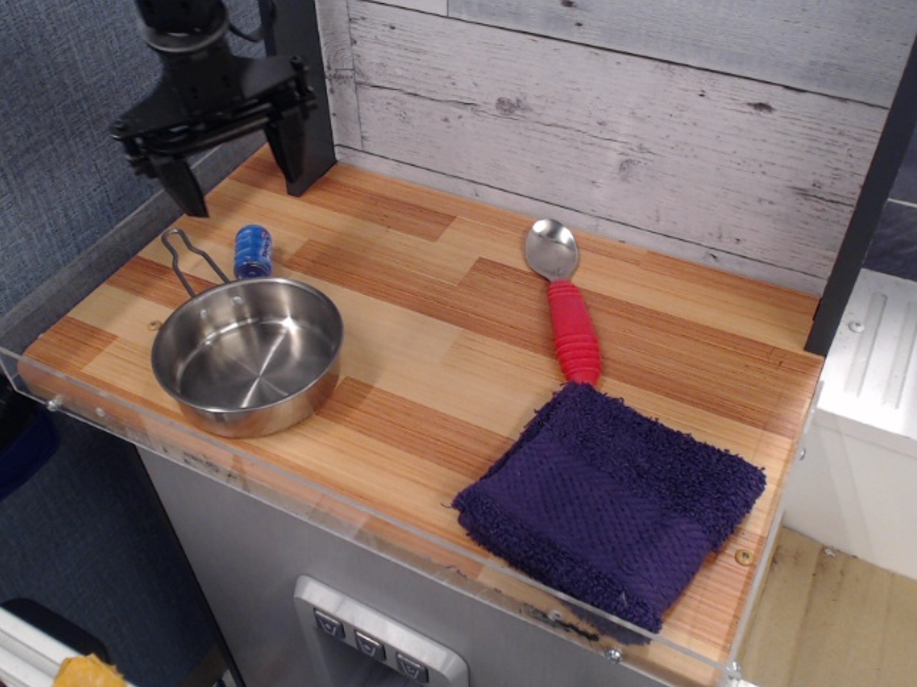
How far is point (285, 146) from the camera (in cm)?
46.3
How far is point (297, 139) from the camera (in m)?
0.463
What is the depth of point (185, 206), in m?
0.464
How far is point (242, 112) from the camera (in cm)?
45.2
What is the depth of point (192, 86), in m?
0.410
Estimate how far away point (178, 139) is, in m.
0.443
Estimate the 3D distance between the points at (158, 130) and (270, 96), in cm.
6.2
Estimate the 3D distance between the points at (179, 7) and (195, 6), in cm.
0.7
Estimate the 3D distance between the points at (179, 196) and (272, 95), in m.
0.072
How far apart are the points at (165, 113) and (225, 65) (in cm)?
4.3
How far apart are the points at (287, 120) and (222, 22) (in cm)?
6.6
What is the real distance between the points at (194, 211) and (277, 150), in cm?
5.7
